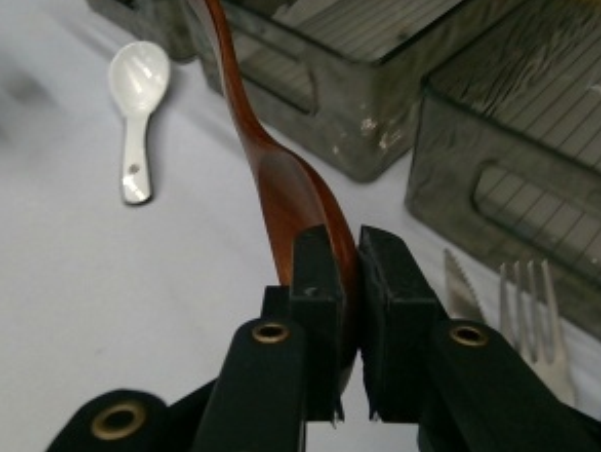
What depth does the camera see the metal fork at pixel x=532, y=315 at? Answer in centimetres.

About 18.7 cm from the camera.

Camera-to-white ceramic spoon at pixel x=136, y=97 range? Answer in centimetres.

It's 29.9 cm away.

I'd like the distance from the camera to the knife at pixel x=460, y=282. Answer in centimetres.

It's roughly 20.5 cm from the lens.

What's the 3D distance the metal fork at pixel x=532, y=315 to point x=175, y=107? Answer in centimetres.

Somewhere around 24.7 cm.

Would point x=163, y=50 be farther from the viewpoint than point x=450, y=212? (Y/N)

Y

quick q: point x=122, y=364 under 46 cm from the cam? (Y/N)

Y

Tell me the distance from the viewpoint to point x=466, y=237. Answer in centimetres.

Roughly 20.5 cm.

Of the two, point x=175, y=107 and point x=417, y=70, which is closest to the camera?

Point x=417, y=70 is nearer.

